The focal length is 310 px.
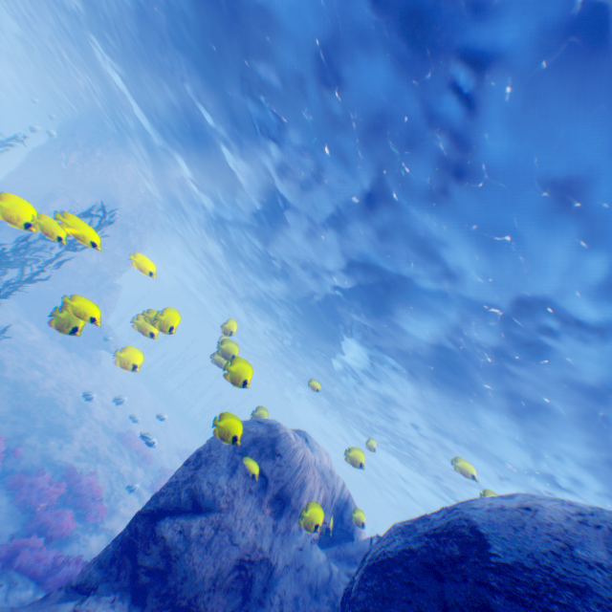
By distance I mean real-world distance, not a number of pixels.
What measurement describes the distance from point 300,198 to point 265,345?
25.7m

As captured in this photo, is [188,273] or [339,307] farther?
[188,273]

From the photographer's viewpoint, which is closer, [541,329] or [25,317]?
[541,329]

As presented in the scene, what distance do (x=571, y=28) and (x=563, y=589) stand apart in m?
7.27

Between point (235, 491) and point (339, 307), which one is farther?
point (339, 307)

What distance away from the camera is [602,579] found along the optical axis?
3.35 metres

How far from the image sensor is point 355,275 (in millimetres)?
12617

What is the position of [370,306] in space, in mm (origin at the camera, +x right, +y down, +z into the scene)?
(2823, 21, 13383)

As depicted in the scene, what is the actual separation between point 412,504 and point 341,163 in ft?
136

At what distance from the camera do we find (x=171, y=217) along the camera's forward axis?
26734mm

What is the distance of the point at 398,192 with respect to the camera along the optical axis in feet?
27.5

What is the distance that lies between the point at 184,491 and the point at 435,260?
8.47 m

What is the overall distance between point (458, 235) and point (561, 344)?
392 cm

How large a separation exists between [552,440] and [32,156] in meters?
38.4

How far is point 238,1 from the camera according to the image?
7906mm

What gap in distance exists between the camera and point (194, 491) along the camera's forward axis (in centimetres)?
566

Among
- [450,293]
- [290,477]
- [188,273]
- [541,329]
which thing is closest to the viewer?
[290,477]

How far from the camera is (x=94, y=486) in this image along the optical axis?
39.9 ft

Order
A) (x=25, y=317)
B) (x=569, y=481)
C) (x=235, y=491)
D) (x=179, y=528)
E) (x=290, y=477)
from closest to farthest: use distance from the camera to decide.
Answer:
1. (x=179, y=528)
2. (x=235, y=491)
3. (x=290, y=477)
4. (x=569, y=481)
5. (x=25, y=317)

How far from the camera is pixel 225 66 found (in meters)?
9.81

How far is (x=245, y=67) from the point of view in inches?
364

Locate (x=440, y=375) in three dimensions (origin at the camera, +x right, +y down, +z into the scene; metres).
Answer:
(5.77, 2.98, 13.13)

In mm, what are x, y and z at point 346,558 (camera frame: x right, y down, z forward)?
(907, 5644, 6828)
